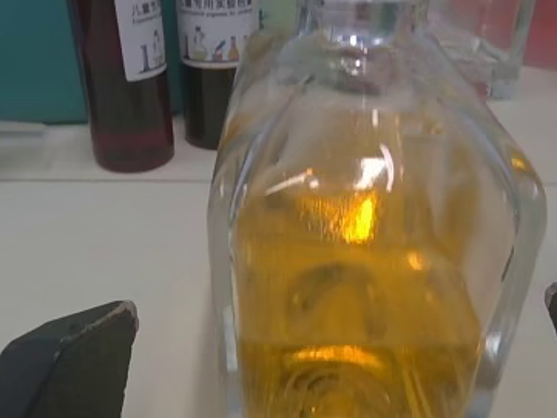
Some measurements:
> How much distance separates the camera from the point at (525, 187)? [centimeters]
Roughly 12.3 cm.
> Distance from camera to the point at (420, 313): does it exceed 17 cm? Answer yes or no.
No.
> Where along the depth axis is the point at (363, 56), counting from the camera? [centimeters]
Roughly 11.4 cm.
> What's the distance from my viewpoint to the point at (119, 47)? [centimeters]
Roughly 25.8 cm.
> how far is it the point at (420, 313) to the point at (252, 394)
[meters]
Roughly 0.038 m.
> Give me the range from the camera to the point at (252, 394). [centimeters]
Roughly 12.1 cm.
